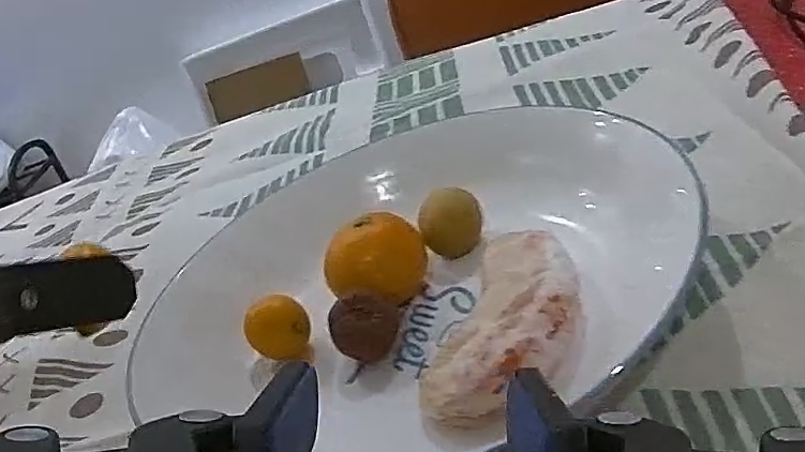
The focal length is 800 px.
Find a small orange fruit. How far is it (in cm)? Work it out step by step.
Location: (278, 324)
Opposite edges: (242, 327), (311, 327)
Size in pixels = 311 - 242 = 69 px
True size ~ 2.6 cm
Depth = focal length * true size / size in pixels = 800 * 2.6 / 69 = 30.1 cm
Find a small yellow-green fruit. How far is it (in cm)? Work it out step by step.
Location: (449, 222)
Opposite edges: (450, 187), (450, 259)
Size in pixels = 259 - 187 = 72 px
True size ~ 2.8 cm
Depth = focal length * true size / size in pixels = 800 * 2.8 / 72 = 31.1 cm
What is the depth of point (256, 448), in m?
0.097
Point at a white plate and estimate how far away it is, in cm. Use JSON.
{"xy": [597, 189], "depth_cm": 29.3}
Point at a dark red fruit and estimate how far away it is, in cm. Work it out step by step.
Location: (361, 324)
Opposite edges: (328, 317), (396, 342)
Size in pixels = sqrt((396 - 328)**2 + (342 - 317)**2) = 72 px
True size ~ 2.5 cm
Depth = focal length * true size / size in pixels = 800 * 2.5 / 72 = 27.8 cm
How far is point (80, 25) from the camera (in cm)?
181.9
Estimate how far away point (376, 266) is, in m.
0.293
